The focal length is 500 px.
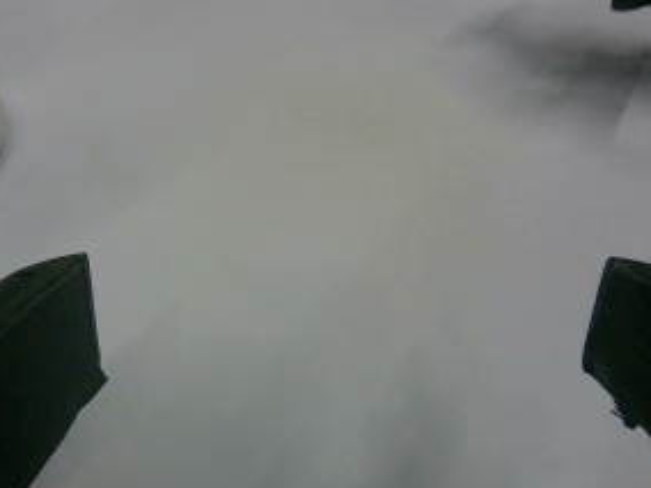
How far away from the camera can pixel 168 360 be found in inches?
6.52

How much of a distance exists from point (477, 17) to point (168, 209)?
33.8cm

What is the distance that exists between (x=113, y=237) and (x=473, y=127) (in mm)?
212

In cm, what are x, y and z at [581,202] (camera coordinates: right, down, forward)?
(13.0, -2.1, 26.4)

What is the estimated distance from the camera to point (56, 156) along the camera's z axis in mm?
230

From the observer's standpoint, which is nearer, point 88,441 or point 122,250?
point 88,441

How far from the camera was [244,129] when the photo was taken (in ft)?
0.876

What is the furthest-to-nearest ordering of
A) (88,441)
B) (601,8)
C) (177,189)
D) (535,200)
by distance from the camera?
(601,8) > (535,200) > (177,189) > (88,441)

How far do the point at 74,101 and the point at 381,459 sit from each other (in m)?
0.238

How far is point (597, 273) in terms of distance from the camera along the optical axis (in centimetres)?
22.8

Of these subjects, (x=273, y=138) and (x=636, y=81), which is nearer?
(x=273, y=138)

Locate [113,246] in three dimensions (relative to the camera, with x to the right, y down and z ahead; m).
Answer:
(-0.086, 0.001, 0.197)

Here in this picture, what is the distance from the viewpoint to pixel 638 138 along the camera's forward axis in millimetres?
317

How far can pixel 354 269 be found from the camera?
20.8cm

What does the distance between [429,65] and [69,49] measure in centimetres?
23.7

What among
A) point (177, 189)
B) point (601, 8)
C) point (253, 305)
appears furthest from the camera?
point (601, 8)

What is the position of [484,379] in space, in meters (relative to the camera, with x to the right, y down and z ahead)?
(0.056, 0.048, 0.180)

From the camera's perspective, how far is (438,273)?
0.701 ft

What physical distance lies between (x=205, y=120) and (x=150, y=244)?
0.096 meters

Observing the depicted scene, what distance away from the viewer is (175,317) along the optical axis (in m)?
0.178

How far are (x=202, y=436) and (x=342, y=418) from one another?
0.147 ft

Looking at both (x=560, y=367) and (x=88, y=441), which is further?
(x=560, y=367)

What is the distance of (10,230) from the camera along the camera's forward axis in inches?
7.66
